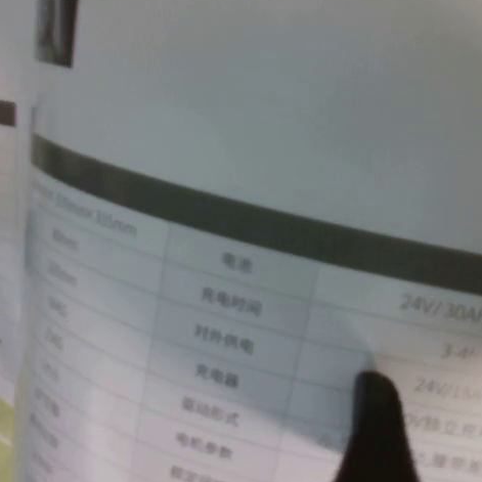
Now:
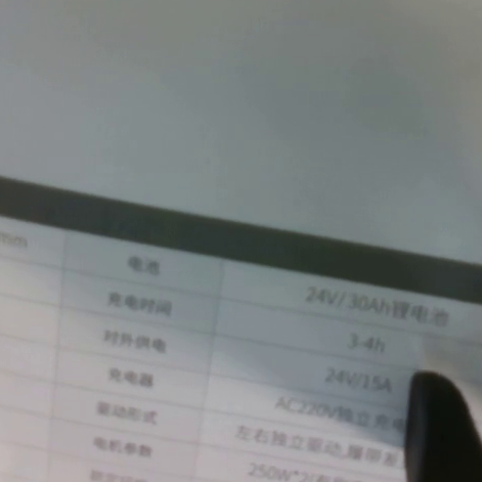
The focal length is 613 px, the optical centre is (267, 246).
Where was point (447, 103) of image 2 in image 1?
out of view
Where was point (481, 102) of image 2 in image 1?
out of view
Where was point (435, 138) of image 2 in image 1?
out of view
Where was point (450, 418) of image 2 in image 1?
on the gripper
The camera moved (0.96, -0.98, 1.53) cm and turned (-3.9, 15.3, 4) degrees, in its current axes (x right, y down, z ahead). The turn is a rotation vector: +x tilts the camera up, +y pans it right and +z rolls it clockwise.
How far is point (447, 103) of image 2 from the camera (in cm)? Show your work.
Match in image 1: out of view, so can't triangulate
Estimated depth ≈ 10.4 cm
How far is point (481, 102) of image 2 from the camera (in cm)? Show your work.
Match in image 1: out of view, so can't triangulate
Estimated depth ≈ 10.3 cm
